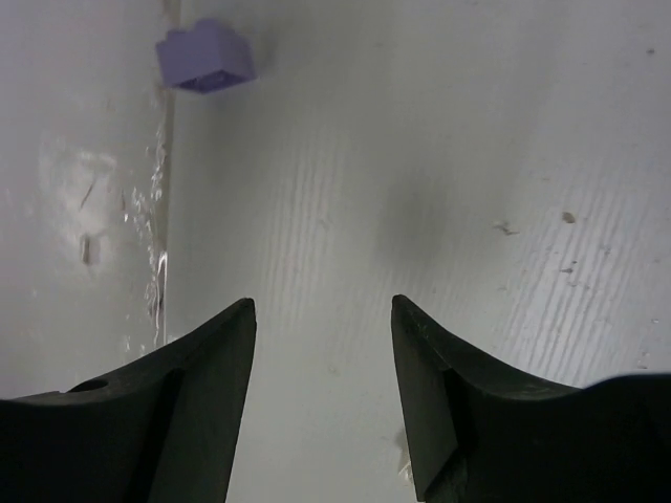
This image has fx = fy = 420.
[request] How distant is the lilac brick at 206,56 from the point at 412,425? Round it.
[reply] 17 cm
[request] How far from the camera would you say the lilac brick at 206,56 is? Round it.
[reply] 18 cm
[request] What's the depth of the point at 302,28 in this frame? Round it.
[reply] 20 cm
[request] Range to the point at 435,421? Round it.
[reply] 9 cm
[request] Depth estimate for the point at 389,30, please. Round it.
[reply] 19 cm
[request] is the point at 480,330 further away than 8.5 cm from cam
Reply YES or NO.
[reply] YES
